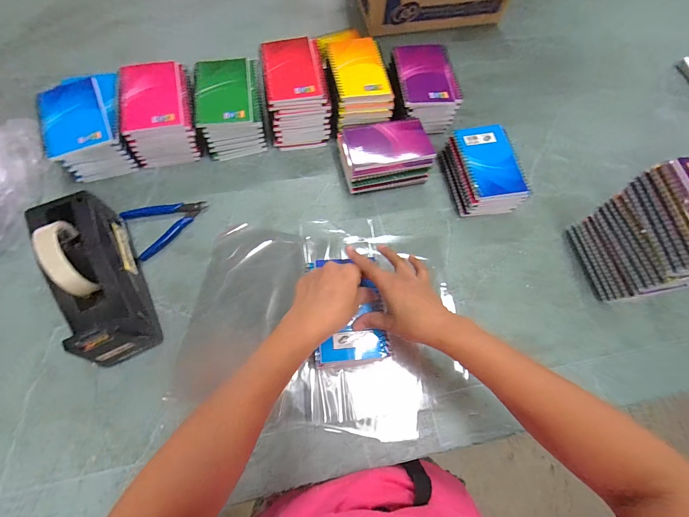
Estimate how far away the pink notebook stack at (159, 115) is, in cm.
52.5
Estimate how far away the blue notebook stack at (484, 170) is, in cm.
53.1
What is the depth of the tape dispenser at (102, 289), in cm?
39.7
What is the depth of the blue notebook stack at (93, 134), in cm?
51.3
